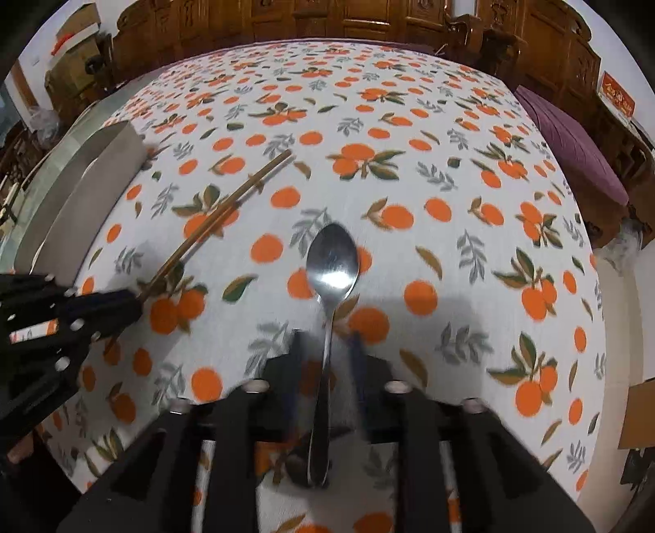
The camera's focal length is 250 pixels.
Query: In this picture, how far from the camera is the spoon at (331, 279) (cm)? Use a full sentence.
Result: The scene depth at the spoon at (331, 279) is 13.7 cm.
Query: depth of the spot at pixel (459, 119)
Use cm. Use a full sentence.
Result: The z-distance from the camera to the spot at pixel (459, 119) is 22.1 cm.
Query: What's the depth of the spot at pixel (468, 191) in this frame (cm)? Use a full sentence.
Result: Relative to the camera, the spot at pixel (468, 191) sits at a depth of 17.2 cm.
